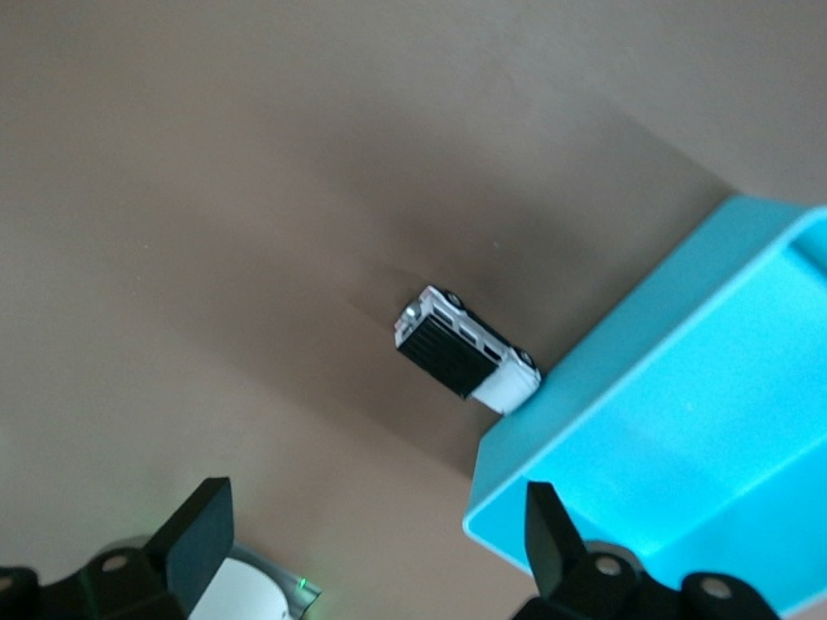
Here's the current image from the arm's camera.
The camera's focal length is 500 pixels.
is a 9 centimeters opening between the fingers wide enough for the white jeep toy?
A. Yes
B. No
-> A
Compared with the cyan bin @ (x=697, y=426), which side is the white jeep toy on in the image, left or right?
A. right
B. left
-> B
